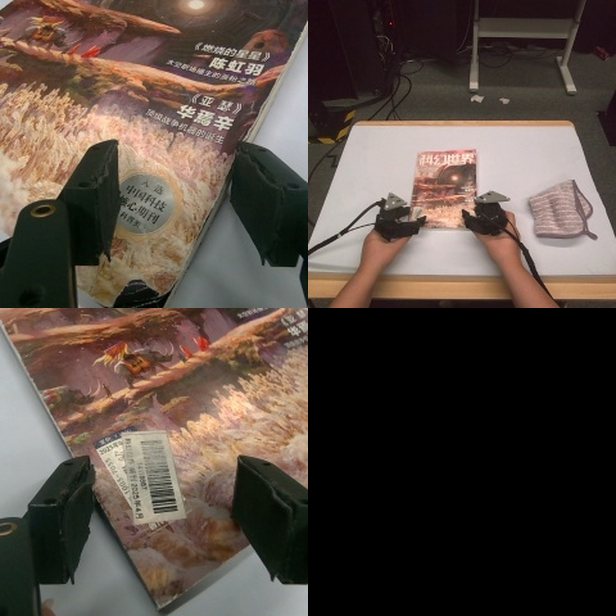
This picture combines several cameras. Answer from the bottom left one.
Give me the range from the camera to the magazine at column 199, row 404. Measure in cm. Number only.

12.4

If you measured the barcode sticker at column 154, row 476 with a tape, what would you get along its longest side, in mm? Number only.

35

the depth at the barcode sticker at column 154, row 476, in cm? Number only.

10.1

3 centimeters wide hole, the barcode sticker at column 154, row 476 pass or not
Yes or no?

yes

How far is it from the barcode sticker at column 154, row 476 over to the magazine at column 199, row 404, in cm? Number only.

4.4

